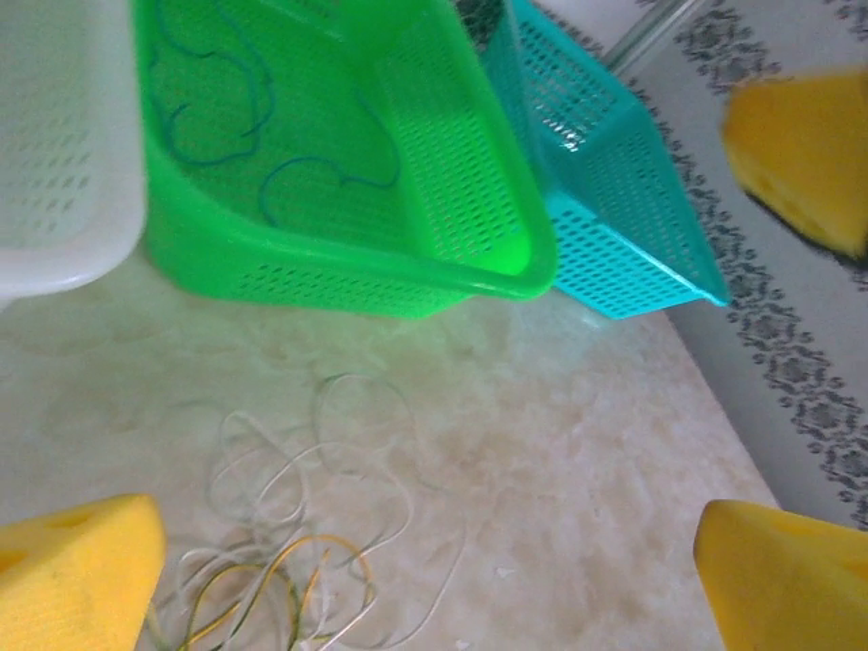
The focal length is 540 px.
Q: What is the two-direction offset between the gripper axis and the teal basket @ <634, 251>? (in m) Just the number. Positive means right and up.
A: 0.170, -0.063
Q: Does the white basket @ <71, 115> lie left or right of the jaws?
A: left
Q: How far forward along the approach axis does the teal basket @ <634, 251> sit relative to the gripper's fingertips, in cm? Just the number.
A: 35.7
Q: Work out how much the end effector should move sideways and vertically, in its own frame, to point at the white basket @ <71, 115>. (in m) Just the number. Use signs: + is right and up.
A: -0.134, 0.057
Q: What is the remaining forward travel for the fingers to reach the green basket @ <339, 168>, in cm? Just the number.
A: 34.8
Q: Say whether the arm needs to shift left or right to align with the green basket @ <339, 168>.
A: left
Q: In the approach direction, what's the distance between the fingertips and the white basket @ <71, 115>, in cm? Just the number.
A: 14.1
